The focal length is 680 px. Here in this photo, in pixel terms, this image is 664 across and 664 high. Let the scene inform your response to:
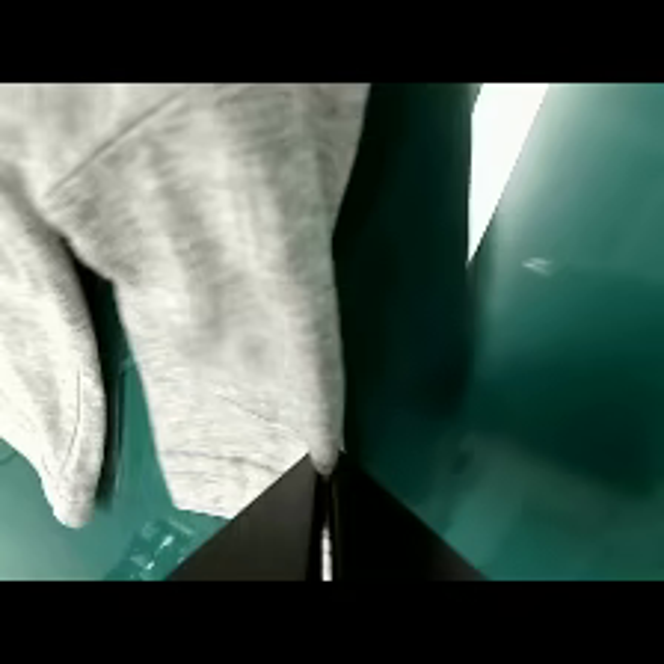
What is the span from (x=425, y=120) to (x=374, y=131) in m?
0.011

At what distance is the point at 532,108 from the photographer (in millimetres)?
119

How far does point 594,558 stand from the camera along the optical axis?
0.478 ft

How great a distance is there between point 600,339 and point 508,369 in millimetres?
19

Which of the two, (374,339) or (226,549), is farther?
(374,339)

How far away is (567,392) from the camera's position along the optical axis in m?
0.135

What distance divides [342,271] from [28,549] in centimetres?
22.9

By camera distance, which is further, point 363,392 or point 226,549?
point 363,392

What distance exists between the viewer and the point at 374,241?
14.7 cm

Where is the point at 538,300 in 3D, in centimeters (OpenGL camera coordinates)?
(4.8, 1.3, -13.2)

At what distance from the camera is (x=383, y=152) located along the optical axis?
138 millimetres

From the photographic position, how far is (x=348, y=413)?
17.1 cm

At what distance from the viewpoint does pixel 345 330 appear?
0.161m

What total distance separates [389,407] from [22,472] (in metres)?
0.184

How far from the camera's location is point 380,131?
0.137 meters

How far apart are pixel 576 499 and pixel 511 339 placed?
0.037 metres

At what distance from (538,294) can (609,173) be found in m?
0.025

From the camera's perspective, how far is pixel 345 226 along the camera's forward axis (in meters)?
0.150

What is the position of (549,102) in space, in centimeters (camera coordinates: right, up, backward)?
(4.5, 4.6, -11.7)

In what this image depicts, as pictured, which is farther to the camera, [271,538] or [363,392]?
[363,392]

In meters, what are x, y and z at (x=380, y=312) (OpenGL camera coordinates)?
(0.021, 0.013, -0.153)
